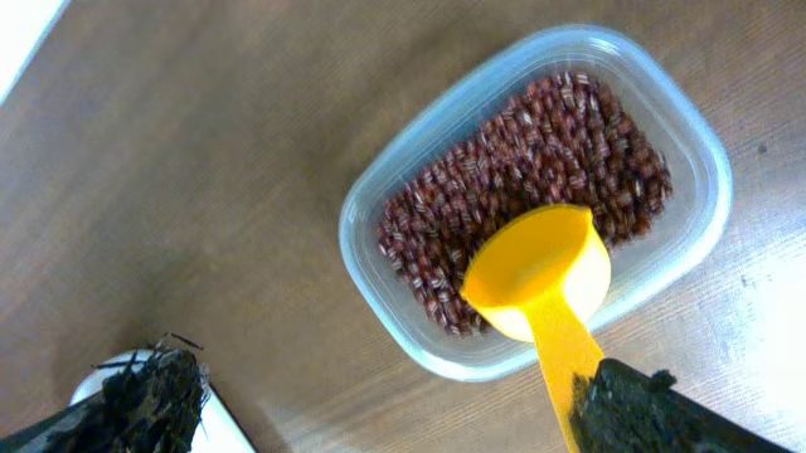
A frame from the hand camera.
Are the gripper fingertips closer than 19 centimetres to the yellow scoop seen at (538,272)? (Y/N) Y
